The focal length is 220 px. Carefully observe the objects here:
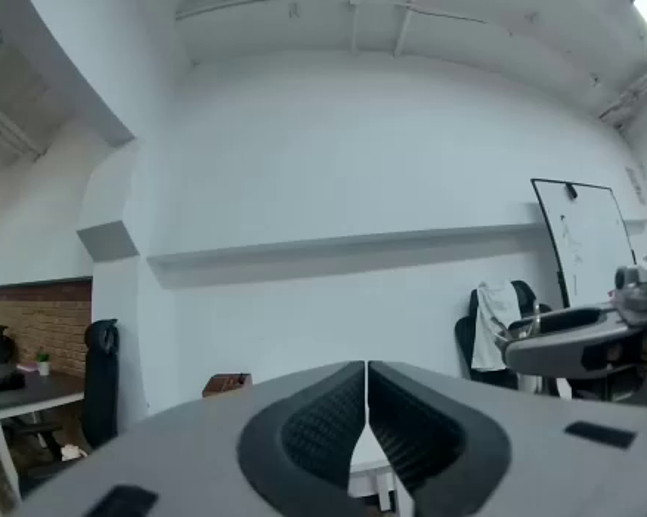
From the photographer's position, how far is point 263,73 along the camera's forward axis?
53.64 inches

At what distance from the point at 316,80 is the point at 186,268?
1.486 meters

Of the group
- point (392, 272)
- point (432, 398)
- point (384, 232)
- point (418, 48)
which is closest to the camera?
point (432, 398)

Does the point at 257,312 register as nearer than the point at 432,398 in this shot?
No

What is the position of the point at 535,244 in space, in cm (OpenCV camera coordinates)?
(148.3, -8.4, 114.9)

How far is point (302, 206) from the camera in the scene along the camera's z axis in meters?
1.083

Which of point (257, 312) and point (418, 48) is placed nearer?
point (257, 312)

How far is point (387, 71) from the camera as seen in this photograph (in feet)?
4.374

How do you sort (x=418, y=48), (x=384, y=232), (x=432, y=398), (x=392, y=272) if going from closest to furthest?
(x=432, y=398), (x=384, y=232), (x=392, y=272), (x=418, y=48)

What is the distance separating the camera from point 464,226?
3.355ft

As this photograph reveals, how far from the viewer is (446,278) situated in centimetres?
113.5

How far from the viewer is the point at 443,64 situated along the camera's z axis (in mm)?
1372

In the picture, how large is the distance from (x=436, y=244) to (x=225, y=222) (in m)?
1.154

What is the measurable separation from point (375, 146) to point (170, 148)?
1284mm

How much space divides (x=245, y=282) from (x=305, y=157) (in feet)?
2.440

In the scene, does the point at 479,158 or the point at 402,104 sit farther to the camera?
the point at 402,104

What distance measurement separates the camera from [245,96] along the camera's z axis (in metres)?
1.301

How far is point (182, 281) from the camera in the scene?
3.924ft

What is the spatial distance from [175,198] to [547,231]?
8.201 feet

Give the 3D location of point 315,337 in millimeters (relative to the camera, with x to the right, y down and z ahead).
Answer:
(-47, 398, 1101)

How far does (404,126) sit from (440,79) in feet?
2.509

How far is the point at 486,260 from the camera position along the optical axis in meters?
1.144

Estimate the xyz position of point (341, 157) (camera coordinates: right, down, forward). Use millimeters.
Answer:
(90, -553, 1144)
